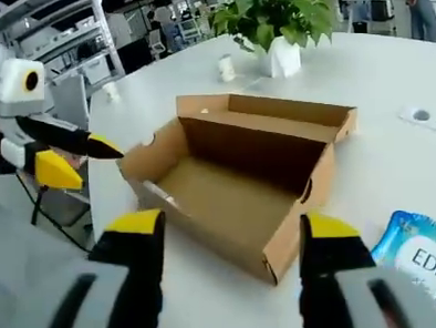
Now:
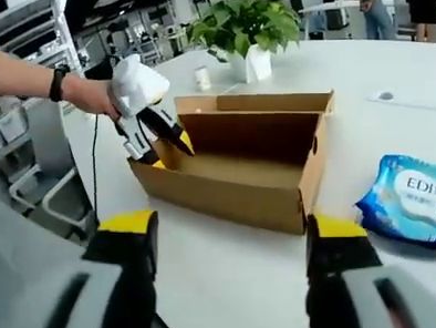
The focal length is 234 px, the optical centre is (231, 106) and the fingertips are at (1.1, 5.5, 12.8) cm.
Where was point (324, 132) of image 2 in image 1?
[330, 165]
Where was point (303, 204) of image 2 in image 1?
[271, 267]
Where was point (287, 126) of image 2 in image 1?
[288, 151]
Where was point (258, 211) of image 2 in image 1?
[229, 253]
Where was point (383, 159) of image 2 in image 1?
[395, 214]
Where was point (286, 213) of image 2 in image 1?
[256, 263]
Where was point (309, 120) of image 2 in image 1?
[313, 148]
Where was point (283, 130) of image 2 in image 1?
[286, 154]
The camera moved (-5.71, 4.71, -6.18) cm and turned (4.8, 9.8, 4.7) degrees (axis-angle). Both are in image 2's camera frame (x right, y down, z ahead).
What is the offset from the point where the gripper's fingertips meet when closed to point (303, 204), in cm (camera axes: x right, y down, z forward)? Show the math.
Match in image 1: (271, 267)
Lens distortion: too large to triangulate
Estimated depth ≈ 22.6 cm
Right of the camera ≈ 7.7 cm
Down from the camera ≈ 10.5 cm
From the fingertips = (right, down, depth) - fingertips = (7.7, 10.5, 22.6) - (1.1, 5.5, 12.8) = (6.6, 5.0, 9.8) cm
Would closing now pinch that exact spot? no
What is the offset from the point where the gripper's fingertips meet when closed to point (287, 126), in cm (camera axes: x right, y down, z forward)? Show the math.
Match in image 1: (288, 151)
Lens distortion: small
Without the rotation = (288, 151) rotated by (-4.8, -9.8, -4.7) degrees = (252, 167)
Parallax in y = 167 - 126 = 41 px
Pixels from centre = 167 - 106 = 61 px
Depth = (focal length × move down - pixels from centre × move ahead) / parallax = (234 × 4.71 - 61 × (-6.18)) / 41 = (1102.14 - (-376.98)) / 41 = 1479.12 / 41 = 36.1 cm
Right of the camera ≈ 8.8 cm
Down from the camera ≈ 3.3 cm
From the fingertips = (right, down, depth) - fingertips = (8.8, 3.3, 36.1) - (1.1, 5.5, 12.8) = (7.7, -2.2, 23.3) cm
Would closing now pinch that exact spot? no
